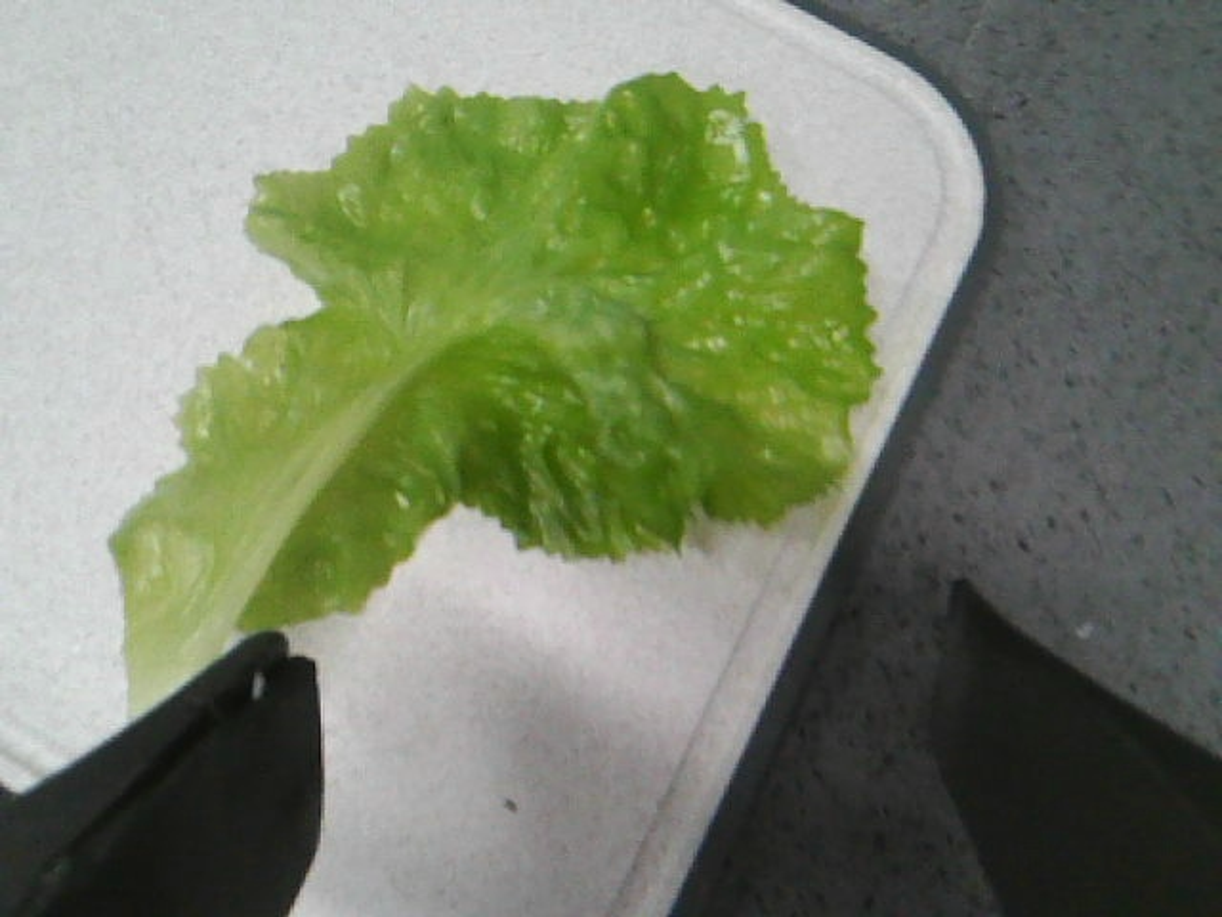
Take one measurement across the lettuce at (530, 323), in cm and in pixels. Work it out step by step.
True size: about 14.0 cm
Endpoints: (180, 427), (859, 226)
Size in the image = sqrt((859 - 180)^2 + (427 - 226)^2) = 708 px
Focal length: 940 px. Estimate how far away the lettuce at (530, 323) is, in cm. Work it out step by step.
Depth = focal length * true size / size in the image = 940 * 14.0 / 708 = 18.6 cm
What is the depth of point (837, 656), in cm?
20.3
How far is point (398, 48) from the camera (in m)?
0.225
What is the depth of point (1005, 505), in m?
0.217
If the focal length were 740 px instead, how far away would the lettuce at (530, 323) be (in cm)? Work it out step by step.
Depth = focal length * true size / size in the image = 740 * 14.0 / 708 = 14.6 cm
